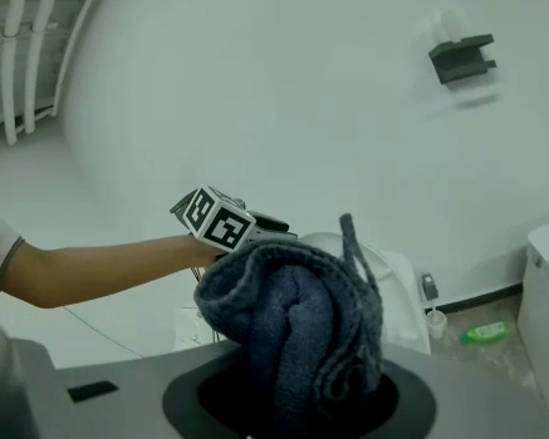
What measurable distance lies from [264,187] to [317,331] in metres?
0.712

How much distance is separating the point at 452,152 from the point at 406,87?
246mm

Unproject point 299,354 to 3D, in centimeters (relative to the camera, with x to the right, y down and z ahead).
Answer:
(0.8, 4.8, 5.7)

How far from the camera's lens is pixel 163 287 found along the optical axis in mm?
1363

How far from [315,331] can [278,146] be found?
665 millimetres

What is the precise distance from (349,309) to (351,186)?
0.622 meters

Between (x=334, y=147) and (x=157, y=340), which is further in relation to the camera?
(x=157, y=340)

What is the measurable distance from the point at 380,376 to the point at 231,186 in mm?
811

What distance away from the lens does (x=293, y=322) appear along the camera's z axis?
0.063m

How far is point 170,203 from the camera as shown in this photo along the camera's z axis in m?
1.005

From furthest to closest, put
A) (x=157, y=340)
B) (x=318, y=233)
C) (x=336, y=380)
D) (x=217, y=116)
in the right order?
(x=157, y=340)
(x=217, y=116)
(x=318, y=233)
(x=336, y=380)

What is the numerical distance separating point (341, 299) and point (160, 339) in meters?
1.903

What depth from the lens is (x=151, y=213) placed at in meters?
1.121

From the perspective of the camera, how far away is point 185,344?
99.3cm

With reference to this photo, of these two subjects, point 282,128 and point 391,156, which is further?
point 282,128

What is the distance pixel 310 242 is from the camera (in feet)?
1.408

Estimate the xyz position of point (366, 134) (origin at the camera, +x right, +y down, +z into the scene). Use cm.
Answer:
(27.6, -27.1, 52.9)

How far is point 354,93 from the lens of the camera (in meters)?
0.488

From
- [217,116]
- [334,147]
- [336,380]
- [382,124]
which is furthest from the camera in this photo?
[217,116]

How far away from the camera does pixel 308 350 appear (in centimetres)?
5.7

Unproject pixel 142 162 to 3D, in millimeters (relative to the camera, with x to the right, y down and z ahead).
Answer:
(-720, -321, 943)

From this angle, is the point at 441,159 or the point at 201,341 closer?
the point at 441,159

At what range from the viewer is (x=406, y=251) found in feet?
2.086
